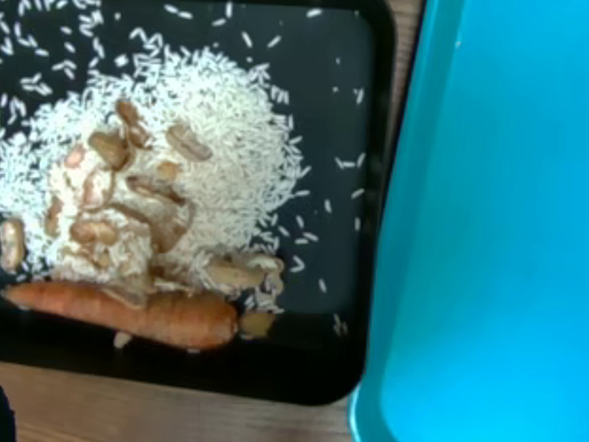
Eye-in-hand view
**For the log: distance between the spot at (212,33) and the spot at (67,235)?
A. 54 millimetres
B. 126 millimetres
C. 194 millimetres
D. 82 millimetres**
B

**Range to the spot at (212,33)?
A. 2080 millimetres
B. 554 millimetres
C. 286 millimetres
D. 1074 millimetres**
C

**From the camera's point of view, is the spot at (357,42) more than 450 millimetres away?
A. No
B. Yes**
A

**Work out how far the spot at (425,223) is from the camera's viewpoint.
A. 95 millimetres
B. 166 millimetres
C. 290 millimetres
D. 55 millimetres**
C

**Quick one: depth of the spot at (486,212)?
A. 151 millimetres
B. 999 millimetres
C. 284 millimetres
D. 532 millimetres**
C

**I want to know how far the spot at (67,235) is from the camera.
A. 316 millimetres
B. 508 millimetres**
A

**So is the spot at (361,229) further from the camera than 100 millimetres, would you say?
A. No
B. Yes**
B

